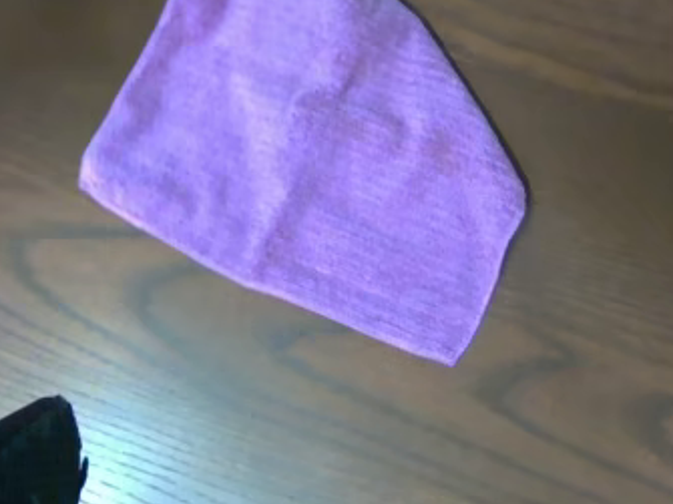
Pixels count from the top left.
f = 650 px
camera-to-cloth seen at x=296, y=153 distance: 43.6 centimetres
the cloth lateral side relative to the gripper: left
